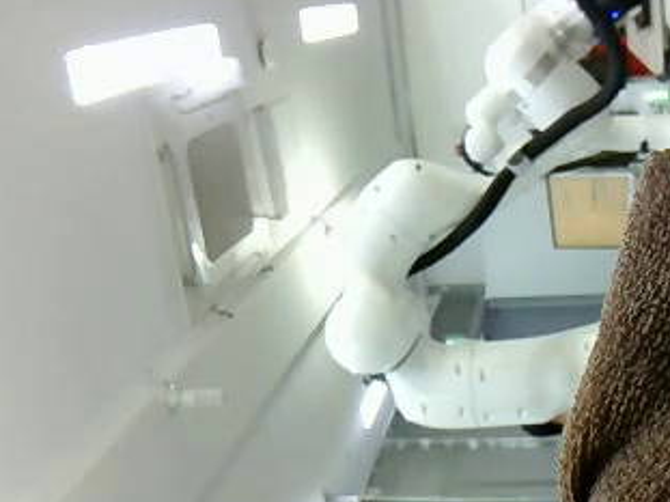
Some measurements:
Tell me the distance from the camera to the spot at (309,238). 4.11 m
Work out how far the spot at (250,436) is from the camera's viewpoint. 3.32 m
Is the spot at (50,317) less than 5 m from the camera? Reply YES or NO. YES
how far is it the spot at (138,156) to the spot at (102,218) 0.32 m
Is the spot at (102,218) less than 5.2 m from the camera? Reply YES or NO. YES
The spot at (309,238) and the spot at (50,317): distance? 2.07 m
distance from camera to the spot at (138,156)? 2.70 m
